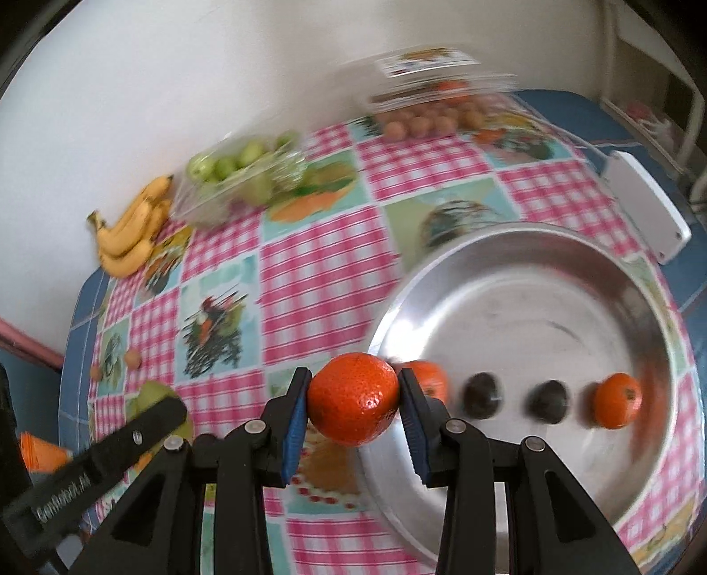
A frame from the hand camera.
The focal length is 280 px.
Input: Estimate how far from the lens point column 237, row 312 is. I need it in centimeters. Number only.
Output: 24.2
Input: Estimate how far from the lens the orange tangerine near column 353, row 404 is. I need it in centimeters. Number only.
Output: 9.4
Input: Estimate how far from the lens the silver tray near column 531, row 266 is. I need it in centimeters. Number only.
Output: 17.1
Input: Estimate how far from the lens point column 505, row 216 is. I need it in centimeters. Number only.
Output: 20.5
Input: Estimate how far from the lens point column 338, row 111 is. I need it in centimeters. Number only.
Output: 34.1
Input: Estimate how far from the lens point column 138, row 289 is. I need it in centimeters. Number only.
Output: 32.9
